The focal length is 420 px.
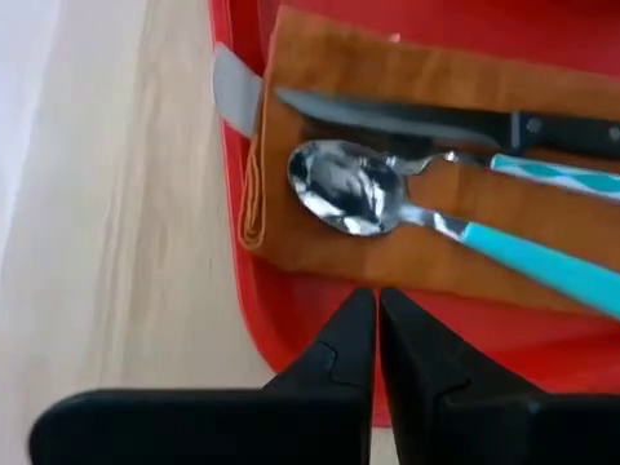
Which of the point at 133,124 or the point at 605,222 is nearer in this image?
the point at 605,222

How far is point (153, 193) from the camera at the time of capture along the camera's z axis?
0.214 meters

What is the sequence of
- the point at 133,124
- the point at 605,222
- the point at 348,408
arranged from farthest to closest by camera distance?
the point at 133,124 → the point at 605,222 → the point at 348,408

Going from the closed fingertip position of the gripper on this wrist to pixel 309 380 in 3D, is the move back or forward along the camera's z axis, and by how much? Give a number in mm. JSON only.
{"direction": "back", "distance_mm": 47}

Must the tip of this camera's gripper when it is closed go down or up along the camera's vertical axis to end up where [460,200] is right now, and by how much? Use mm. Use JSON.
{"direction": "up", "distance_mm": 35}

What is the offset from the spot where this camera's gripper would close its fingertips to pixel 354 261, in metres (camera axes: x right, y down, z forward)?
(0.002, -0.007, 0.085)

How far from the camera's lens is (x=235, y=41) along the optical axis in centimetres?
22.0

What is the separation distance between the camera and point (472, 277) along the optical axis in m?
0.187

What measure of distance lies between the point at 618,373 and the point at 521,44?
0.168 metres

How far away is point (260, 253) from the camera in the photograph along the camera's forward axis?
0.612ft

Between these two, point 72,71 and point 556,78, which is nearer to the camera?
point 556,78

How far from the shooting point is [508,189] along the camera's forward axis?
19.3cm

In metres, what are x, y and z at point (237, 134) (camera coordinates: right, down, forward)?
(-0.034, -0.047, 0.204)

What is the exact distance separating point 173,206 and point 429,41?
0.520ft

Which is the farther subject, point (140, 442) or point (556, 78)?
point (556, 78)

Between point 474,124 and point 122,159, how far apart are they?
17.5 cm

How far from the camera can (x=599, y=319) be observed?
0.606ft

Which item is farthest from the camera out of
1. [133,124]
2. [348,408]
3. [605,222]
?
[133,124]

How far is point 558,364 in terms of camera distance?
17.3 cm

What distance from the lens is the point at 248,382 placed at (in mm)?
193

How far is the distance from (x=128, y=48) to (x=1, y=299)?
0.140m

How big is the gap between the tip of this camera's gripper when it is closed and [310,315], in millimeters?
89

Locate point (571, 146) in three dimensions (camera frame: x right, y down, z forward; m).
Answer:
(0.125, -0.041, 0.190)

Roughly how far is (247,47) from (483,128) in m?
0.128

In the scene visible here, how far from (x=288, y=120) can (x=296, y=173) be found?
2.6 centimetres

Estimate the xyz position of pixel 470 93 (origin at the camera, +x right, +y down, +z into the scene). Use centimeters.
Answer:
(7.9, -6.9, 20.1)

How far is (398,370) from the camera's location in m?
0.081
